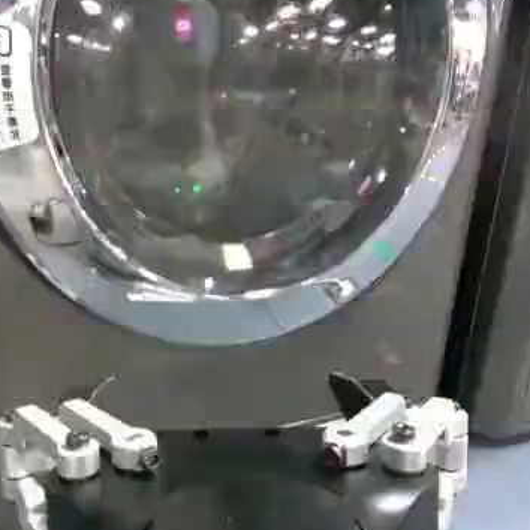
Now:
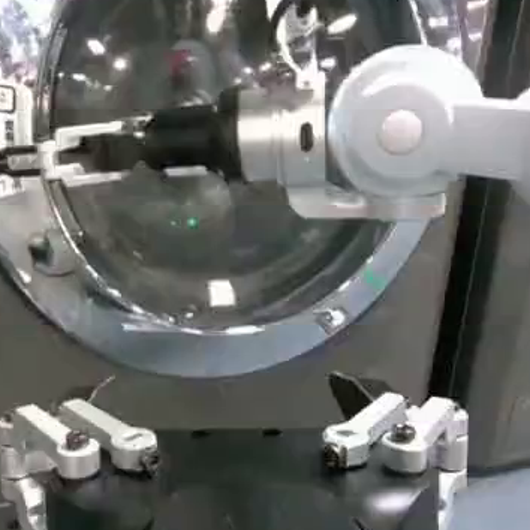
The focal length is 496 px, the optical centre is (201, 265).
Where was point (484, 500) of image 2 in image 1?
[499, 473]
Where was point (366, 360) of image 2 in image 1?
[376, 333]
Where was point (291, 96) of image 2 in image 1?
moved
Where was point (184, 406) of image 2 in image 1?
[194, 376]
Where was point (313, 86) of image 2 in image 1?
moved
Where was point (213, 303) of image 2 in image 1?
[227, 266]
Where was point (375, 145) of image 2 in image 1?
moved
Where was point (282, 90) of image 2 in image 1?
moved
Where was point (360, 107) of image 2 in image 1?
moved
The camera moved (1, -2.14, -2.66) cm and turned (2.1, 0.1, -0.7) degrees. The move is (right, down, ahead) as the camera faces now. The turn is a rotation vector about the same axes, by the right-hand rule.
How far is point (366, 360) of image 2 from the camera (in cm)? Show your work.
In image 1: (376, 333)
Lens distortion: small
Corrected for the turn = (376, 333) rotated by (-2.1, -0.1, 0.7) degrees = (375, 354)
Disparity in x = 375 - 366 = 9 px, too small to triangulate
Depth by eye: about 71.6 cm
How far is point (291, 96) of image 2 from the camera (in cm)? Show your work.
In image 1: it moved, so can't triangulate
Depth by eye: about 32.7 cm
